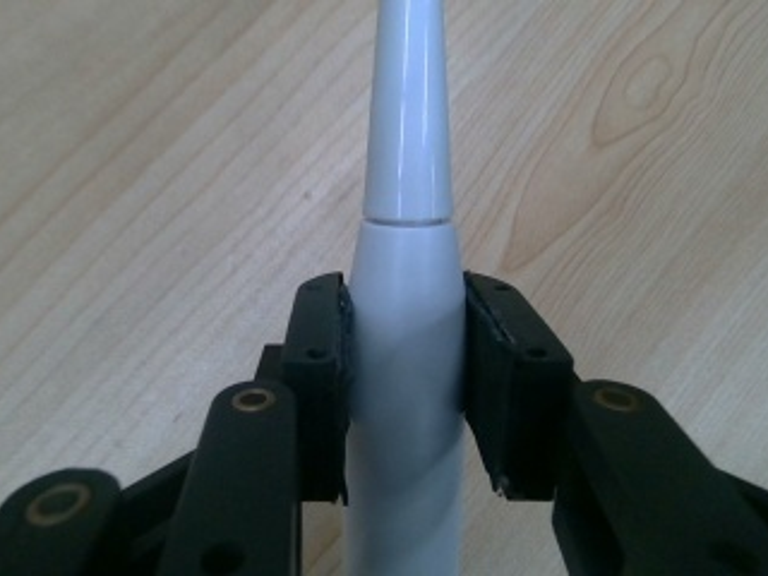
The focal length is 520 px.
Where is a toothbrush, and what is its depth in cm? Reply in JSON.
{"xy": [406, 282], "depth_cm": 8.9}
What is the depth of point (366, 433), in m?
0.094
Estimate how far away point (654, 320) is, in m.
0.169
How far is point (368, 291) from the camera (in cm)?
9.2
